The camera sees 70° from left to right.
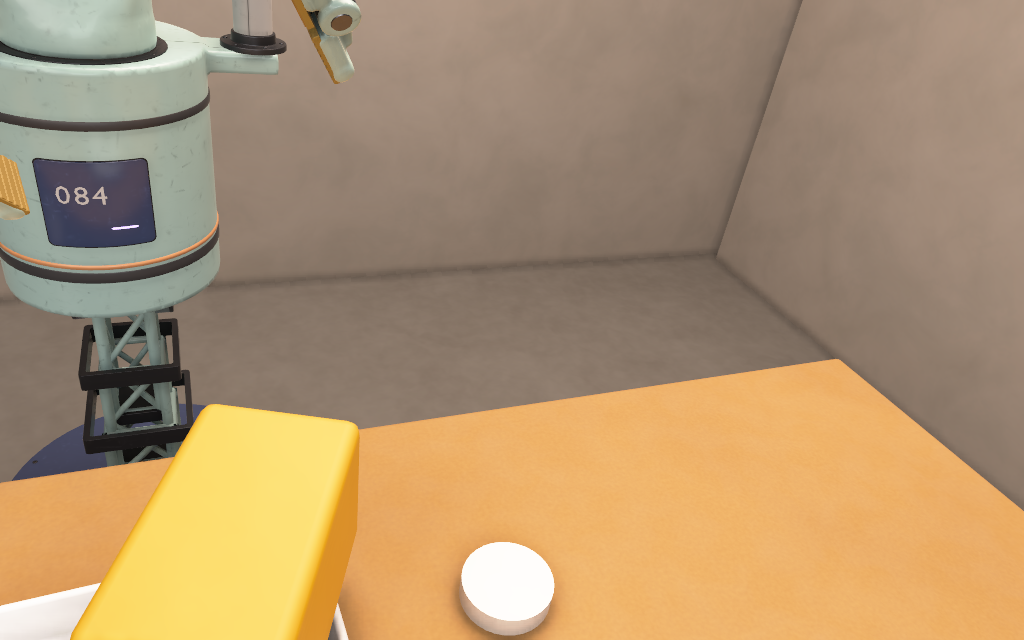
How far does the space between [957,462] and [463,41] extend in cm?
185.1

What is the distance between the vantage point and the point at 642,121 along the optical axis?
2.731 m

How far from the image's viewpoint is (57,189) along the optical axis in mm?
903

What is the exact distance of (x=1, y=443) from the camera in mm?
1748

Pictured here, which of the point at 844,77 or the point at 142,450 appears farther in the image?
the point at 844,77

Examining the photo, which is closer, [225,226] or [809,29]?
[225,226]

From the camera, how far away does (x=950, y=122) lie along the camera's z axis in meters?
2.183

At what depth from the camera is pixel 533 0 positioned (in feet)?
7.626

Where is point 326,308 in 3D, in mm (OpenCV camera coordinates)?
(-614, -38, 2435)

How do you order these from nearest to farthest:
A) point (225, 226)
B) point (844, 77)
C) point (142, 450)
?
point (142, 450) → point (225, 226) → point (844, 77)

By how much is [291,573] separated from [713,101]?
8.824 feet

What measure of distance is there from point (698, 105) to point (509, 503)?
232.7 centimetres

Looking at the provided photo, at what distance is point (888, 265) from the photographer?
95.27 inches

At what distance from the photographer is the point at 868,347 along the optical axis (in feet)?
8.270

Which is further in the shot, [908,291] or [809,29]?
[809,29]

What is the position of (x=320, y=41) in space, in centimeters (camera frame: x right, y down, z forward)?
(-9.5, -13.8, 36.4)

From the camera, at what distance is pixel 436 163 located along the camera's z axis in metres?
2.507

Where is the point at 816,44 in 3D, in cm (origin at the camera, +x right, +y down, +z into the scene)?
(107.9, -97.6, 260.8)

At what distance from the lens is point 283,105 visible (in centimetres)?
221.0

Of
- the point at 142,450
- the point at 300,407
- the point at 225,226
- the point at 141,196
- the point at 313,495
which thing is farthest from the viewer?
the point at 225,226

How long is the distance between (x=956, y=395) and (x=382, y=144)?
195.4 centimetres

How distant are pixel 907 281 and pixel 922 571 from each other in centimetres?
178.2

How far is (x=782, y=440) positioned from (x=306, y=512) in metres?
0.691
